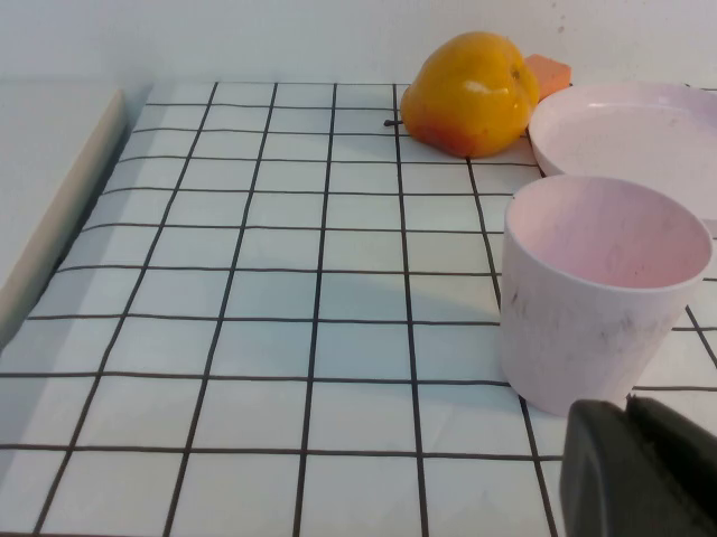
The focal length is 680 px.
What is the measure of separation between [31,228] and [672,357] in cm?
36.4

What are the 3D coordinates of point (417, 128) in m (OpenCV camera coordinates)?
(0.040, -0.106, 0.489)

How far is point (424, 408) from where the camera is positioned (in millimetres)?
312

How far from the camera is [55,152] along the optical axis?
1.577 ft

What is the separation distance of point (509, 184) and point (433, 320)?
0.149m

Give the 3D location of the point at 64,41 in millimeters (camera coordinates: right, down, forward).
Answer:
(-239, -188, 553)

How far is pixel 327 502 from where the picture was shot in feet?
0.900

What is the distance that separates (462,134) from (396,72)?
14.6 centimetres

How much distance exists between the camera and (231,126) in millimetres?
519

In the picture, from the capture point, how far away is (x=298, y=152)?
0.491 m

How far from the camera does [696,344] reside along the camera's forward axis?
34.9cm

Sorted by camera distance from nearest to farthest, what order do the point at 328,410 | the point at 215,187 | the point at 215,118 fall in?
the point at 328,410 → the point at 215,187 → the point at 215,118

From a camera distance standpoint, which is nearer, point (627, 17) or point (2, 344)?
point (2, 344)

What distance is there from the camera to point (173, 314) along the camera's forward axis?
0.356 m

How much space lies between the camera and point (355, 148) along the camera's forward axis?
19.56 inches

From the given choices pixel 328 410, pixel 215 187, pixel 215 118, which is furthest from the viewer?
pixel 215 118

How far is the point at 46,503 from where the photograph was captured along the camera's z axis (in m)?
0.271

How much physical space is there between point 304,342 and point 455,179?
184 millimetres

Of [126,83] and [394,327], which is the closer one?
[394,327]

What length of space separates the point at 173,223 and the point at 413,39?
26.7 cm

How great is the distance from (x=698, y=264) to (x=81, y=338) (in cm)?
28.2

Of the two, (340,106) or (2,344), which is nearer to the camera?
(2,344)

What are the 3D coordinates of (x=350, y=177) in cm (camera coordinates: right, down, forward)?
(-0.8, -6.7, 46.7)
